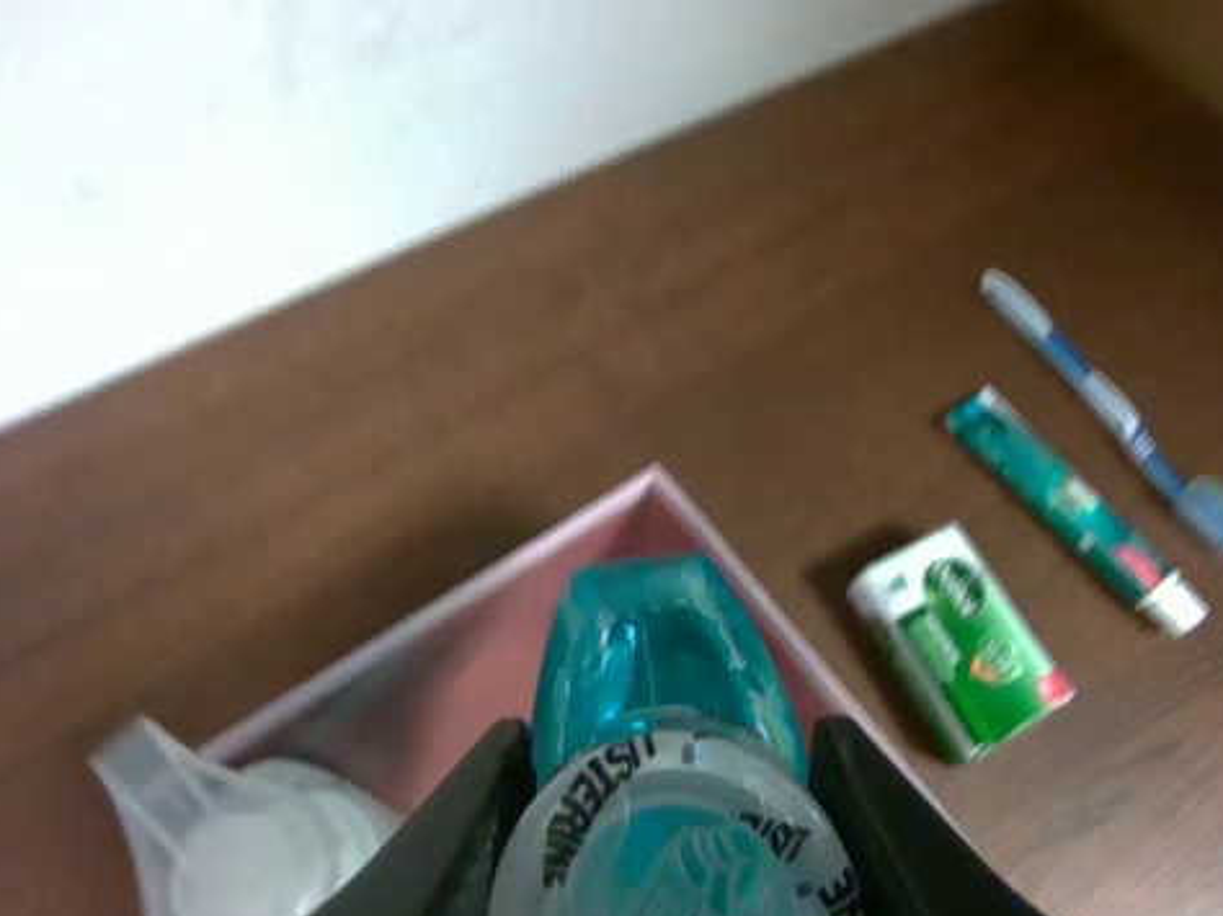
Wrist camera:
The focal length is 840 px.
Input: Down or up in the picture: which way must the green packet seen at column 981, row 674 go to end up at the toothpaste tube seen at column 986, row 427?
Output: up
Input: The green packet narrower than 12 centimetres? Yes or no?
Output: yes
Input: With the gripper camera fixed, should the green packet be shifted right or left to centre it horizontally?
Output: left
